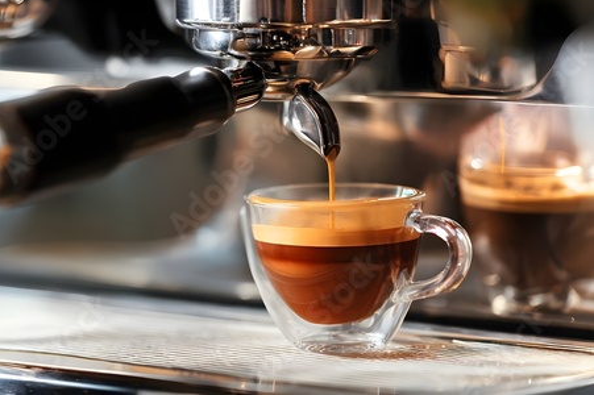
* **measured distance the portafilter spout seen at column 312, row 121 to the clear glass cup handle seen at column 453, row 260:** 7 cm.
* **depth reading for the glass espresso cup seen at column 345, row 261:** 61 cm.
* **the glass espresso cup seen at column 345, row 261_width:** 8 cm.
* **depth at the clear glass cup handle seen at column 453, row 260:** 62 cm.
